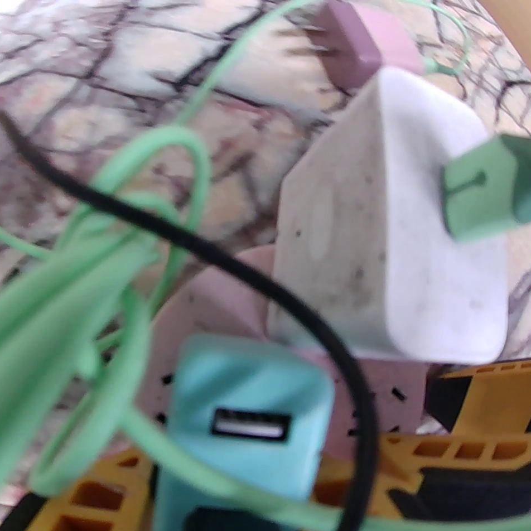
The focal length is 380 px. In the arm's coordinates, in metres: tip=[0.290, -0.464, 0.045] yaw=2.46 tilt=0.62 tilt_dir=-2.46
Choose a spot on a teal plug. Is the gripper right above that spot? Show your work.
Teal plug: at (246, 424)
Spot straight below the gripper: (202, 447)
Offset right in the image ≈ 0.002 m
Offset up in the image ≈ 0.016 m
Image right, in the arm's axes = (cos(yaw), sin(yaw)) = (cos(2.46), sin(2.46)) = (-0.777, 0.630)
Image up, in the arm's axes = (-sin(yaw), cos(yaw)) = (-0.630, -0.777)
Move = offset right × image right + offset up × image up = 0.002 × (-0.777, 0.630) + 0.016 × (-0.630, -0.777) = (-0.012, -0.011) m
Target = tip + move = (0.290, -0.464) + (-0.012, -0.011) = (0.278, -0.475) m
Distance to move = √((-0.012)² + (-0.011)²) = 0.016 m
Lined up (within 0.02 m)? 0.016 < 0.02, so yes
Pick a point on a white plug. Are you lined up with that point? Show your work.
White plug: at (386, 223)
Spot straight below the gripper: (202, 447)
Offset right in the image ≈ 0.021 m
Offset up in the image ≈ 0.048 m
Image right, in the arm's axes = (cos(yaw), sin(yaw)) = (cos(2.46), sin(2.46)) = (-0.777, 0.630)
Image up, in the arm's axes = (-sin(yaw), cos(yaw)) = (-0.630, -0.777)
Move = offset right × image right + offset up × image up = 0.021 × (-0.777, 0.630) + 0.048 × (-0.630, -0.777) = (-0.047, -0.024) m
Target = tip + move = (0.290, -0.464) + (-0.047, -0.024) = (0.243, -0.488) m
Distance to move = √((-0.047)² + (-0.024)²) = 0.053 m
Lined up (within 0.02 m)? 0.053 ≥ 0.02, so no
